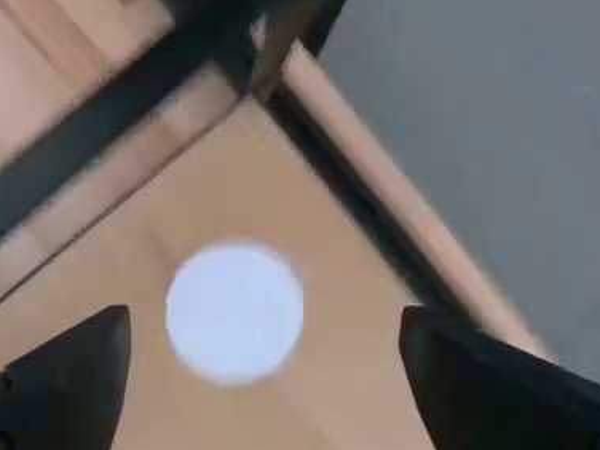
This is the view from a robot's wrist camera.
What's the depth to the point at x=548, y=96 (meters)? Just the number. -> 1.114
What's the depth to the point at x=503, y=5 (meters)? Just the number. -> 1.093
What's the depth to the point at x=466, y=155 (meters)? Just the number. -> 1.104
What's the depth to the point at x=525, y=78 (meters)? Just the number. -> 1.105
What's the depth to the point at x=497, y=169 (meters)? Just the number. -> 1.113
What's the depth to the point at x=527, y=83 (meters)? Just the number. -> 1.106
Find the distance between the point at x=466, y=155 and the point at x=548, y=96. Report lengths in meters. Just the number. -> 0.196
